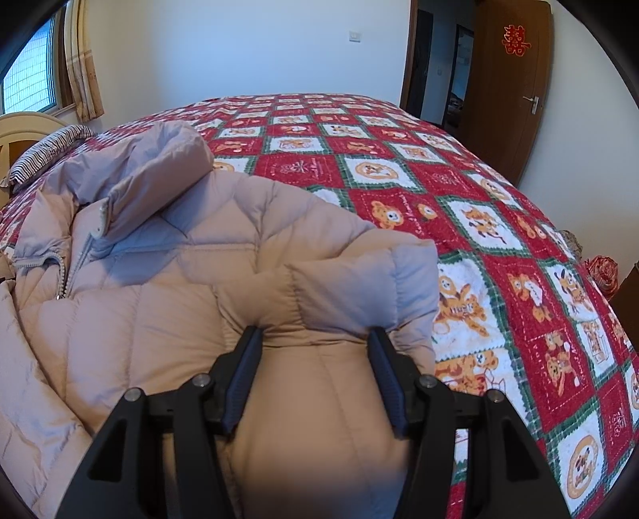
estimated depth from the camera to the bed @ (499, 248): 6.9 inches
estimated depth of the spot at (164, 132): 6.5 inches
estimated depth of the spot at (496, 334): 4.6 inches
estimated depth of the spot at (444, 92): 102.2 inches
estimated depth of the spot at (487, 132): 58.7 inches
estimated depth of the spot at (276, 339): 4.2 inches
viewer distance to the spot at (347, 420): 3.0 inches
